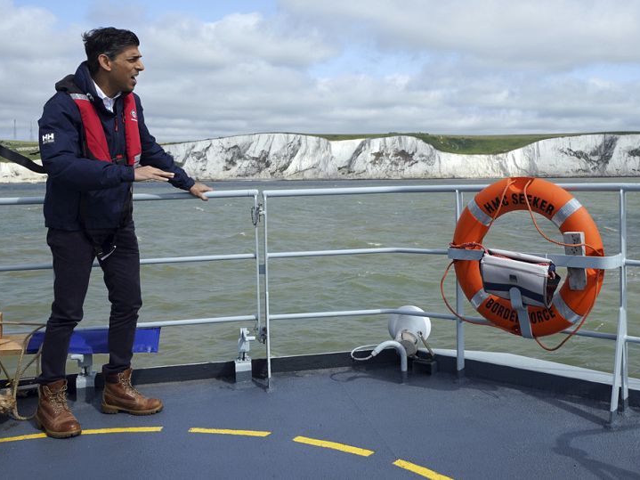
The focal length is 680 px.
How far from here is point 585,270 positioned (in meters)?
2.69

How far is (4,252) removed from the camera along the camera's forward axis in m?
16.5

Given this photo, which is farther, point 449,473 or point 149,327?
point 149,327

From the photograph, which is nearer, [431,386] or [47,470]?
[47,470]

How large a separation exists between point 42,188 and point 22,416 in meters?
76.7

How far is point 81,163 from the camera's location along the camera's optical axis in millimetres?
2362

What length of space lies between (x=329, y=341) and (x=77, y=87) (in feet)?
18.3

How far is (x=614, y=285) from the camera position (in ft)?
37.0

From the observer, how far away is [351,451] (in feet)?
7.82

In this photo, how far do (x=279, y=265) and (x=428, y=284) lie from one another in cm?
306

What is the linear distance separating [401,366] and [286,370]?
56 cm

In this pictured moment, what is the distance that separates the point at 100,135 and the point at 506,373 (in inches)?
80.6

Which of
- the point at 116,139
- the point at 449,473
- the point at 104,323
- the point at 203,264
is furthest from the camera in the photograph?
the point at 203,264

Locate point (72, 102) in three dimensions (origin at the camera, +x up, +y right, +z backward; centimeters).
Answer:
(50, -90, -245)

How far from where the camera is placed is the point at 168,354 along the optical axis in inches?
278

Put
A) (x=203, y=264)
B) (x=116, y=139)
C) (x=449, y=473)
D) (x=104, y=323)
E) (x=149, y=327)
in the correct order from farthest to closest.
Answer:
(x=203, y=264) > (x=104, y=323) > (x=149, y=327) > (x=116, y=139) > (x=449, y=473)

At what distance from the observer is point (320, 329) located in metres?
8.09

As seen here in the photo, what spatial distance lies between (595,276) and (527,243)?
1650cm

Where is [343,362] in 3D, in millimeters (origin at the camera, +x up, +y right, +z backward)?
(-613, 116, -3402)

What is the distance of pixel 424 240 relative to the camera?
18737 millimetres

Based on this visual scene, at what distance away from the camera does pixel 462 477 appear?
2173 mm

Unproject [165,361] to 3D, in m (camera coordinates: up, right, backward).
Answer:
(-1.23, -1.57, -6.83)

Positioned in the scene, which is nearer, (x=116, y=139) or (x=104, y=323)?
(x=116, y=139)
